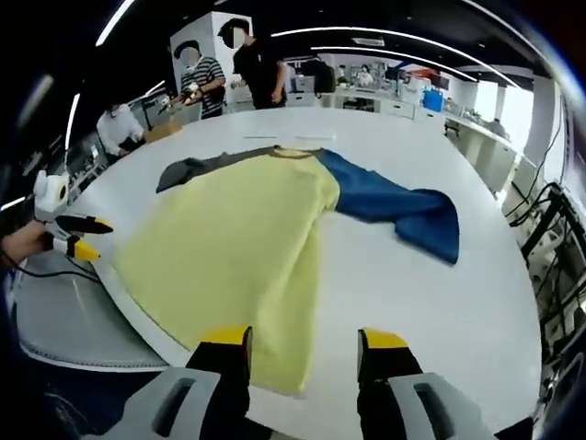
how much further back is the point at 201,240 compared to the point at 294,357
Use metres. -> My estimate is 0.115 m.
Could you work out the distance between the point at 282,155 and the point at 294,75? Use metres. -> Roughly 2.376 m.
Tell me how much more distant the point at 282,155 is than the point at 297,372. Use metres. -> Approximately 0.303 m.
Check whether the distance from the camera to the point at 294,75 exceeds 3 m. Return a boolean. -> false
